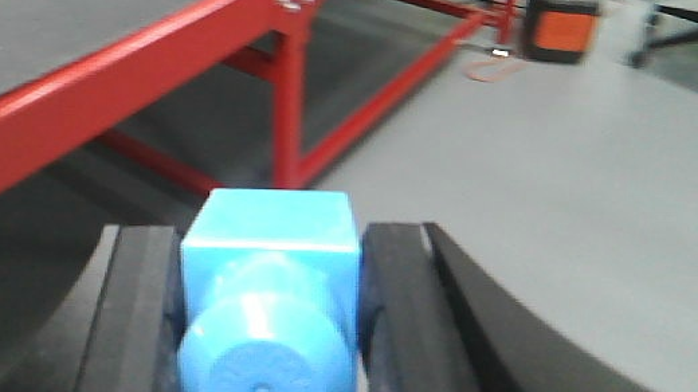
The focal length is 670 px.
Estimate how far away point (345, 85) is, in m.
2.245
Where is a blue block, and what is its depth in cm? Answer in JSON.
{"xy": [270, 255], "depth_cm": 10.9}
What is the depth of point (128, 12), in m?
0.985
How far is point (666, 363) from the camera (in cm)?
135.8
